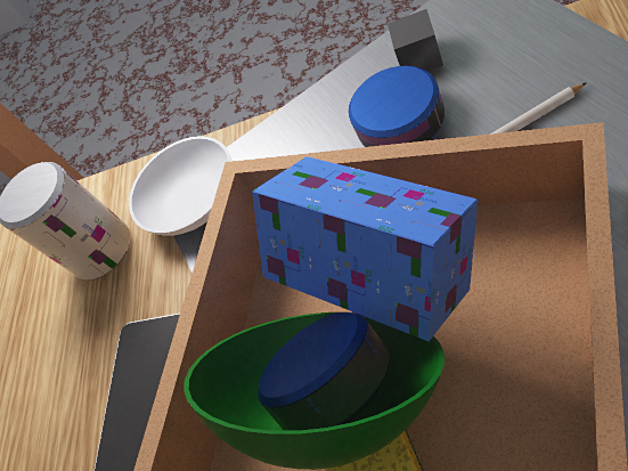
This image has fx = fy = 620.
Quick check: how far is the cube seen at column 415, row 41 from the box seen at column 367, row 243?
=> Approximately 29.0cm.
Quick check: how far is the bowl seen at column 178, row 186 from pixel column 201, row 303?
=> Approximately 21.6cm.
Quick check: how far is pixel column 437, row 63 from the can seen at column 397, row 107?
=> Approximately 8.8cm.
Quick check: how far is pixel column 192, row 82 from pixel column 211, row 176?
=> Approximately 136.6cm.
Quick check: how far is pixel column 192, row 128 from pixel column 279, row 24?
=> Approximately 43.0cm.
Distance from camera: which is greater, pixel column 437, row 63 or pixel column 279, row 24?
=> Pixel column 279, row 24.
